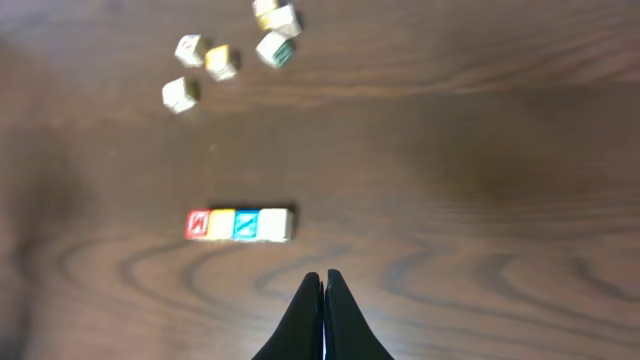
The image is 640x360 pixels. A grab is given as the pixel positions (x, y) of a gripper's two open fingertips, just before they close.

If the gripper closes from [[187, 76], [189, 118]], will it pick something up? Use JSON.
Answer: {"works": true}

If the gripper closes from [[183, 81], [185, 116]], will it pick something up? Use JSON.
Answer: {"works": true}

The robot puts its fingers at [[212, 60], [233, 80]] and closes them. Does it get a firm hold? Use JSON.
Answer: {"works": true}

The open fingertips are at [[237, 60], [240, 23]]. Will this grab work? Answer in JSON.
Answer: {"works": false, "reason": "finger_hits_object"}

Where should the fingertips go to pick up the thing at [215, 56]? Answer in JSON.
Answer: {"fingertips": [[209, 72], [242, 62]]}

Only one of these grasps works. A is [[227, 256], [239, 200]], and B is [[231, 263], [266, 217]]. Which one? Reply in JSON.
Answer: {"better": "A", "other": "finger_hits_object"}

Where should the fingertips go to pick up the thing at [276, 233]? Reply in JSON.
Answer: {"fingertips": [[241, 249], [246, 206]]}

